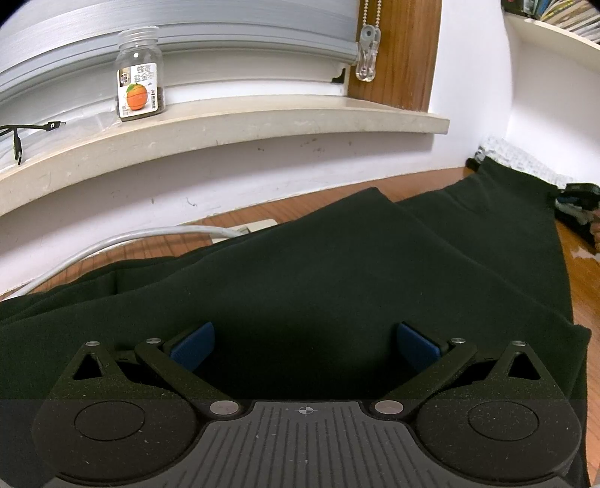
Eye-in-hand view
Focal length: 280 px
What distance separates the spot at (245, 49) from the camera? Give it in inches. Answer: 10.1
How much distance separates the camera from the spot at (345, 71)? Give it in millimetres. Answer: 376
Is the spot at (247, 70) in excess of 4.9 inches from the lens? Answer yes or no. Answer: yes
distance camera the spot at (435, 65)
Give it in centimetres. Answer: 32.6
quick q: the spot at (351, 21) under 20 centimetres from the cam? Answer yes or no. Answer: no
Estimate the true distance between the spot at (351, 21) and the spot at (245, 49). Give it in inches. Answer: 6.7
